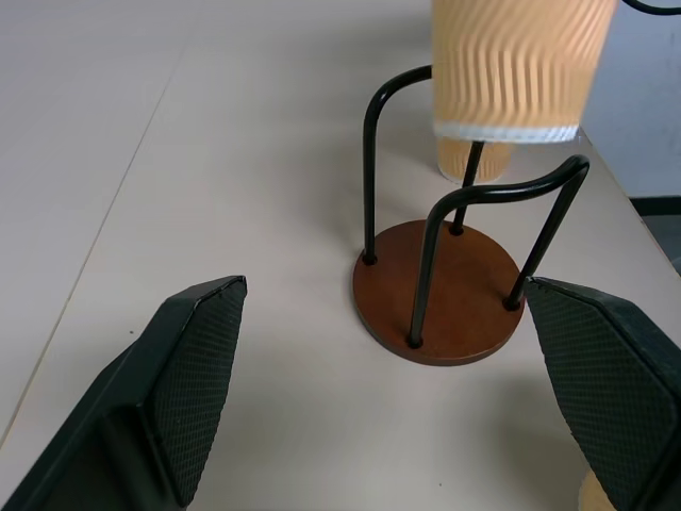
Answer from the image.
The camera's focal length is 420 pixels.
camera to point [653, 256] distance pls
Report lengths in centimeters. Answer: ~27.9 centimeters
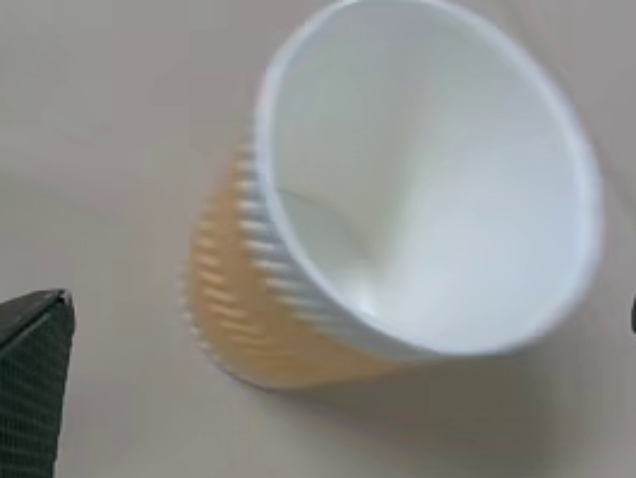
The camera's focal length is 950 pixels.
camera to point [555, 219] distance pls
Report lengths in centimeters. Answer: ~20.5 centimeters
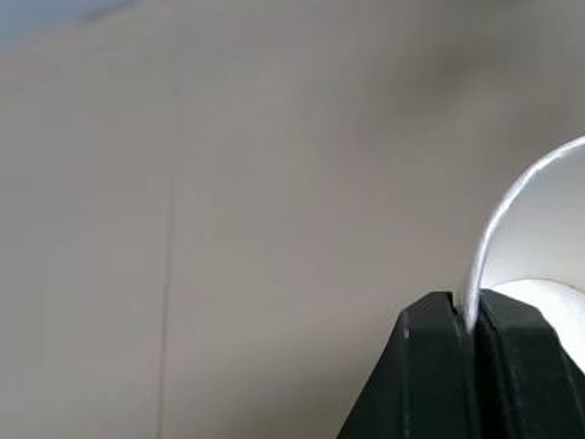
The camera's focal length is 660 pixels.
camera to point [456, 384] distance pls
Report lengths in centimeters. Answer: ~6.6 centimeters
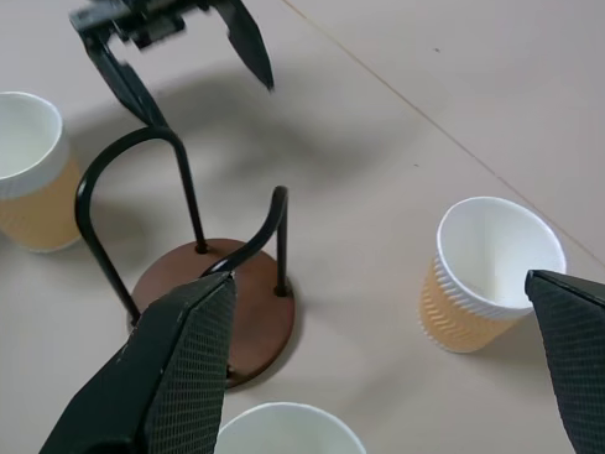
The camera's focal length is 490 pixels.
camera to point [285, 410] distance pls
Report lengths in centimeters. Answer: ~21.9 centimeters
